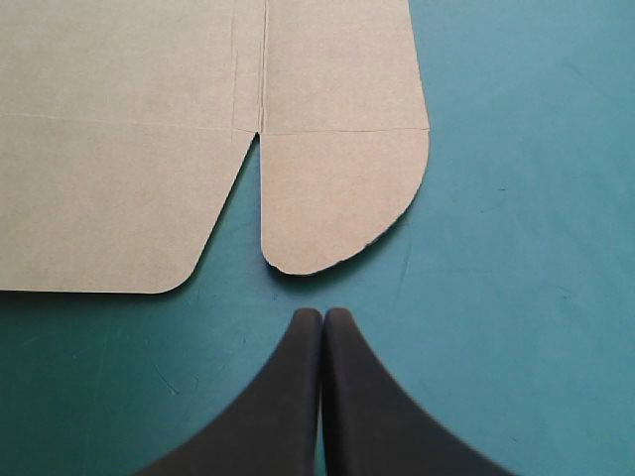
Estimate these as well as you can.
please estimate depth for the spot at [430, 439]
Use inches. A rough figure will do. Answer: 3 in.
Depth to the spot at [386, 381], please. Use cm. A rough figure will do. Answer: 9 cm.
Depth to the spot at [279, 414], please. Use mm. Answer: 74 mm.
